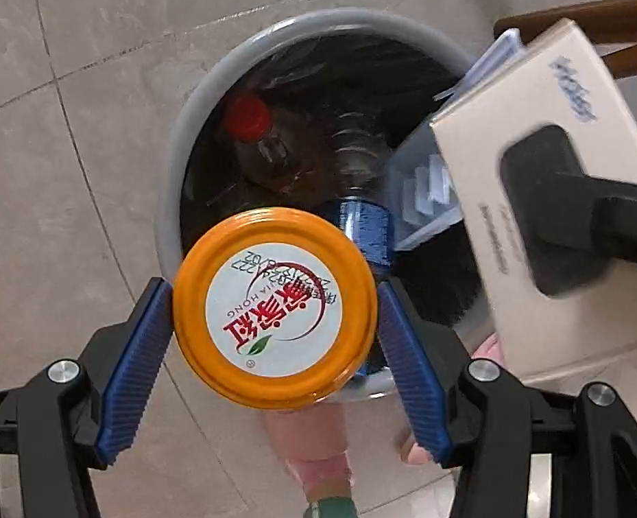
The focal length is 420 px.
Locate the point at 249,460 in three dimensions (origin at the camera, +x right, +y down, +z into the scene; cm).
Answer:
(-8.8, 28.7, 54.1)

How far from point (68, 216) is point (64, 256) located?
47mm

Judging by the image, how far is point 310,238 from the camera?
11.8 cm

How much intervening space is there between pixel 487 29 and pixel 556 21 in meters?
0.110

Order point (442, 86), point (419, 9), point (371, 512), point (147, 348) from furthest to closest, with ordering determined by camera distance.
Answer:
point (371, 512), point (419, 9), point (442, 86), point (147, 348)

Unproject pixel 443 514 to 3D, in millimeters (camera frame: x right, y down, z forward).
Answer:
(247, 498, 682)

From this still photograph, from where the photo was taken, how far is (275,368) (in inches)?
4.53

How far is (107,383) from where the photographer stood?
76 millimetres

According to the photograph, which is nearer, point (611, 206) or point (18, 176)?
point (611, 206)

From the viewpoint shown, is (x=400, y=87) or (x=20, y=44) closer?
(x=400, y=87)

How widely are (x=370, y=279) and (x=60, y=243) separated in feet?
1.356

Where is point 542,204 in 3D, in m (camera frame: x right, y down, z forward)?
(0.056, -0.011, 0.094)

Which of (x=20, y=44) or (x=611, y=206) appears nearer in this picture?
(x=611, y=206)

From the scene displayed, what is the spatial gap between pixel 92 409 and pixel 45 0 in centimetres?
47.3

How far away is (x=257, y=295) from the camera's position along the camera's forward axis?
11.5 cm

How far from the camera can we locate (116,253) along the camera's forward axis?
1.394 feet

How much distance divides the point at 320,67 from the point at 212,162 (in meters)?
0.093

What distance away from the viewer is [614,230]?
7.9 centimetres

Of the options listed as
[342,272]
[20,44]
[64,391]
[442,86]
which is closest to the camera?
[64,391]

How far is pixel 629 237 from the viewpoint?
0.075 meters

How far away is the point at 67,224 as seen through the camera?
40.3 cm

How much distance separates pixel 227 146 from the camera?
0.274 meters

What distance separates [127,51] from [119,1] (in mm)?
60
